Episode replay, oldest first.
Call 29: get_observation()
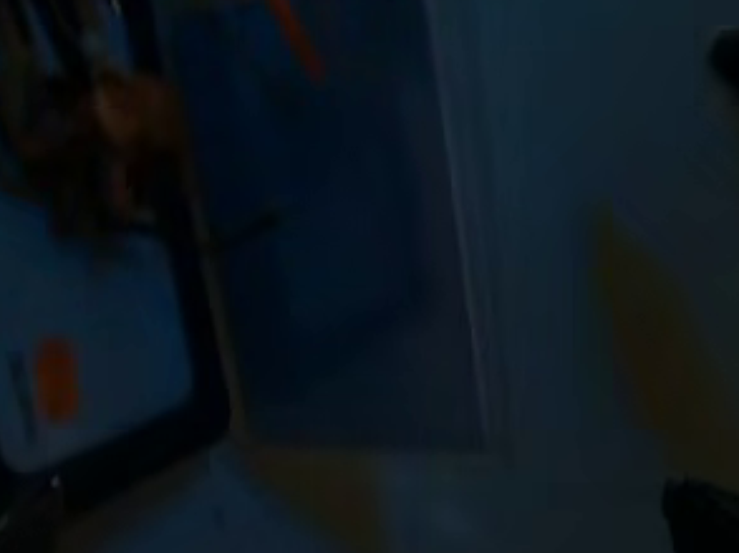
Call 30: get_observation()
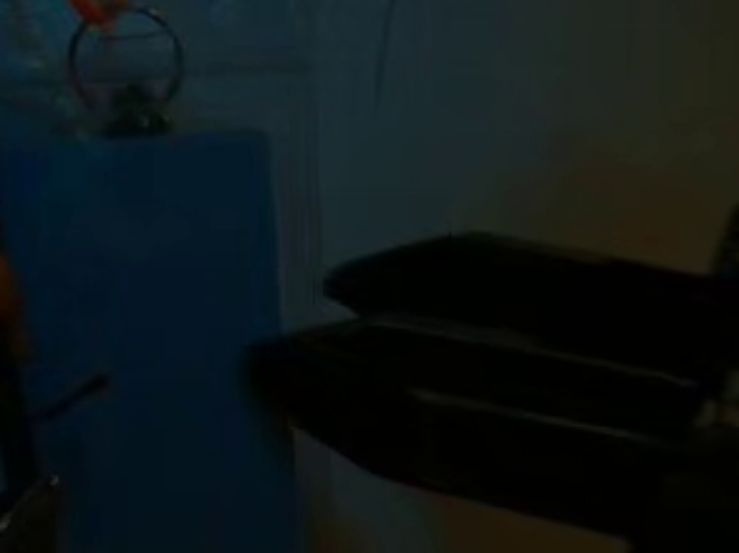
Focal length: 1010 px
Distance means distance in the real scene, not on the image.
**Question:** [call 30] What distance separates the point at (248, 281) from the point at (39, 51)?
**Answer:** 0.058 meters

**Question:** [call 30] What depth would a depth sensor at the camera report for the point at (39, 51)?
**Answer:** 0.182 meters

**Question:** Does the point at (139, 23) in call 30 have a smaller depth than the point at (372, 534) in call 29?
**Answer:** yes

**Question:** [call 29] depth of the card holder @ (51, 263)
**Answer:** 0.144 meters

